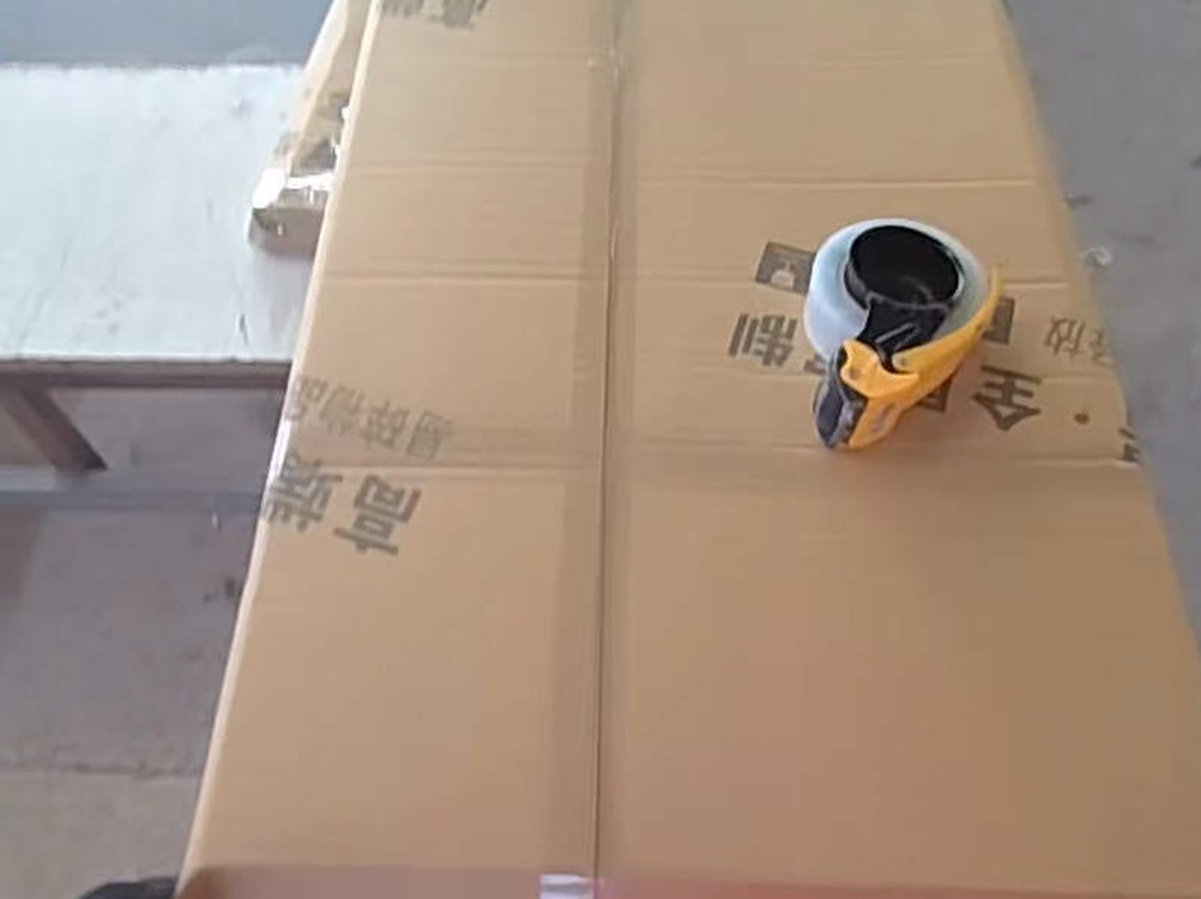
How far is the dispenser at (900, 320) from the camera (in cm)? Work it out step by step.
Edges: (872, 218), (872, 444)
Physical size ≈ 15.3 cm
Size in pixels = 444 - 218 = 226 px
Focal length ≈ 1020 px
Depth = focal length * physical size / size in pixels = 1020 * 15.3 / 226 = 69.1 cm
